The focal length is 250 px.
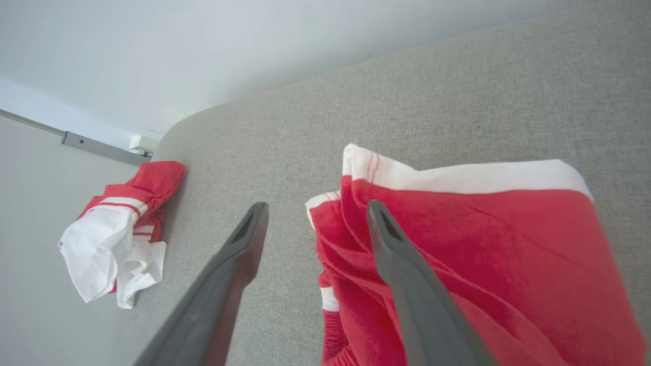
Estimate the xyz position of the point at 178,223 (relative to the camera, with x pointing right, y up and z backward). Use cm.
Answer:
(-19.2, -5.4, -32.6)

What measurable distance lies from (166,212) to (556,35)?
0.466 meters

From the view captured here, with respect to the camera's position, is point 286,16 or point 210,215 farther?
point 286,16

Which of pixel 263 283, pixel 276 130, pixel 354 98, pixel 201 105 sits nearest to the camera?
pixel 263 283

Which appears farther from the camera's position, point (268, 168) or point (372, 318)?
point (268, 168)

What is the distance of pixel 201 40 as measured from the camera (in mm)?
417

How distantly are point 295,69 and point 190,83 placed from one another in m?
0.252

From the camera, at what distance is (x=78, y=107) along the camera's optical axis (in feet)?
2.347

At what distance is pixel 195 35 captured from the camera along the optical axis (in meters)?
0.409

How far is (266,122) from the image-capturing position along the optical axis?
0.310 m

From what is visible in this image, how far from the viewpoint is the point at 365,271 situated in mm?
127

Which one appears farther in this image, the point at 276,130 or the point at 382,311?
the point at 276,130

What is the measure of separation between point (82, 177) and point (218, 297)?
1.039 meters

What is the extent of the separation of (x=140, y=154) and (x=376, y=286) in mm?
1098

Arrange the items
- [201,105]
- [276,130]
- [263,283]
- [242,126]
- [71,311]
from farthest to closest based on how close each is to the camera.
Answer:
[71,311]
[201,105]
[242,126]
[276,130]
[263,283]

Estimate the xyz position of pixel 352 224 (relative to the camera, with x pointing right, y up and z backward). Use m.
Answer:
(0.014, -0.022, -0.130)

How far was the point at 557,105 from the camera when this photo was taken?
15.8 centimetres

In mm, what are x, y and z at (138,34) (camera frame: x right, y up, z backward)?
(-327, 261, -421)

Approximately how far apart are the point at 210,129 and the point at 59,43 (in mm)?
415

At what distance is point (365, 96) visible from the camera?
0.245 metres

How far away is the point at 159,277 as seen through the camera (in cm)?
31.0

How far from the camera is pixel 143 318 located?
1.030 ft

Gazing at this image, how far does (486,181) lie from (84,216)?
416 millimetres
